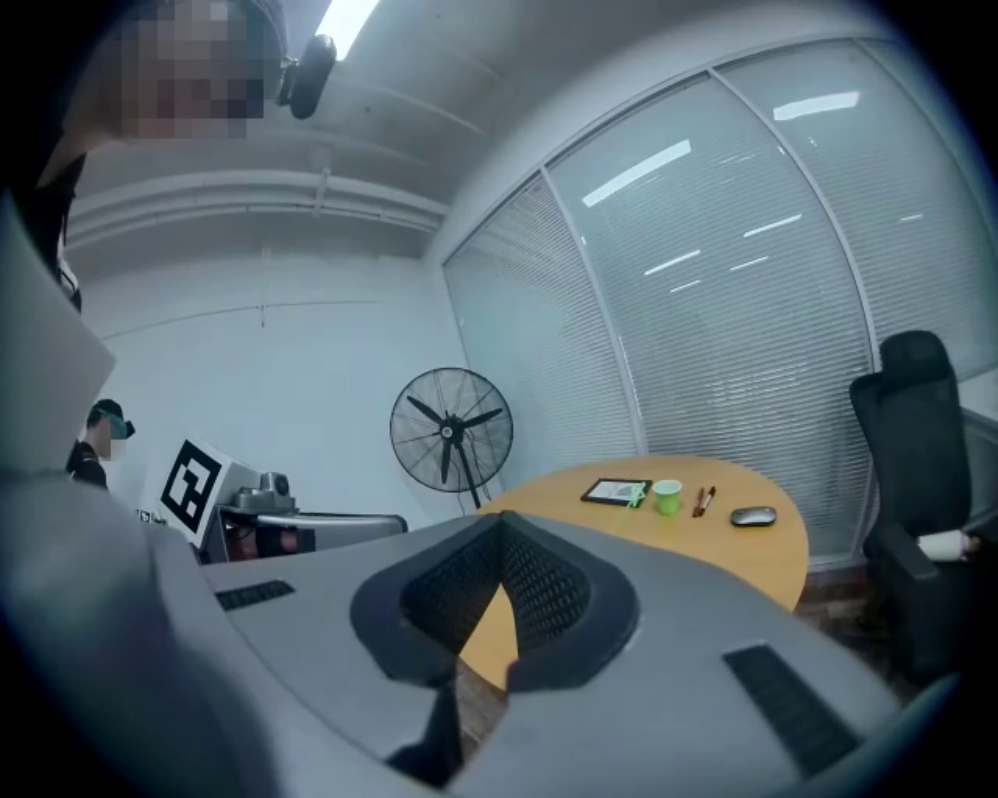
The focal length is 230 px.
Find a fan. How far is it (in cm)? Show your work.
Position in the image: (452, 423)
Endpoints: (423, 484), (478, 375)
Span in pixels = sqrt((478 - 423)^2 + (484 - 375)^2) = 122 px
Physical span ≈ 76.9 cm
Depth = focal length * physical span / span in pixels = 230 * 76.9 / 122 = 145.0 cm
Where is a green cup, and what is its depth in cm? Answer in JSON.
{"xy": [666, 488], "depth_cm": 51.6}
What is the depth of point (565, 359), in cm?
125.0
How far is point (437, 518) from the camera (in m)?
1.60
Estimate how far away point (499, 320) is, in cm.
152.7
